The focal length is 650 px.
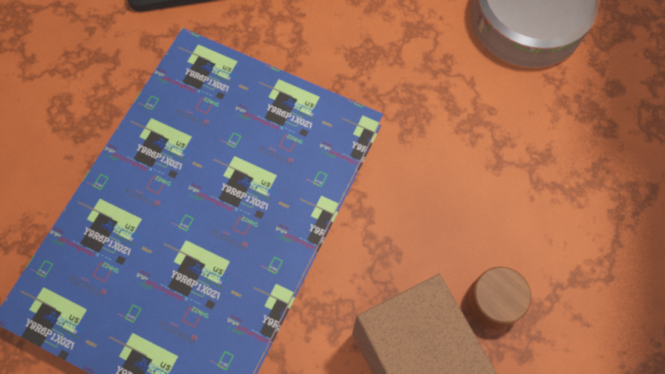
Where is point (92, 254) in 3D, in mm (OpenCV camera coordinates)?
(-151, 42, 411)

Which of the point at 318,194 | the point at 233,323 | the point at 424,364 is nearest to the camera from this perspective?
the point at 424,364

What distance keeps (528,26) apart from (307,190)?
19.0 centimetres

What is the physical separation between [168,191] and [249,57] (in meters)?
0.111

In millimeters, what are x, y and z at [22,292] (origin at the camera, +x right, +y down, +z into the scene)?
(-191, 65, 403)

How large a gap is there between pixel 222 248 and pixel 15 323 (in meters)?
0.131

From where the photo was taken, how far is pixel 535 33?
0.450m

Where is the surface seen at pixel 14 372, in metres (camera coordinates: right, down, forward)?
(-0.197, 0.115, 0.405)

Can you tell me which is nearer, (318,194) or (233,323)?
(233,323)

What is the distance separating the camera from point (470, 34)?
49.0 centimetres

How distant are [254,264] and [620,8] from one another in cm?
33.7

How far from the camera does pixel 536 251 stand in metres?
0.433

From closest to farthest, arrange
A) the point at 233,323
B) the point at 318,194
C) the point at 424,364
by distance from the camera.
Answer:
the point at 424,364 < the point at 233,323 < the point at 318,194

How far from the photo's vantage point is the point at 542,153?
0.457 m

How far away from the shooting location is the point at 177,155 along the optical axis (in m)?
0.434

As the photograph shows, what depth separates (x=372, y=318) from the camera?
1.127 ft

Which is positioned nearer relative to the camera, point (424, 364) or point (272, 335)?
point (424, 364)

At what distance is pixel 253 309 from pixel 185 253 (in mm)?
56

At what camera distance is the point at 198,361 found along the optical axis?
38.9cm

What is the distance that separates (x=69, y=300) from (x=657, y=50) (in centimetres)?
44.5

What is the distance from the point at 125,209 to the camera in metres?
0.421

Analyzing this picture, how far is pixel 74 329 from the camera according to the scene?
0.395 metres
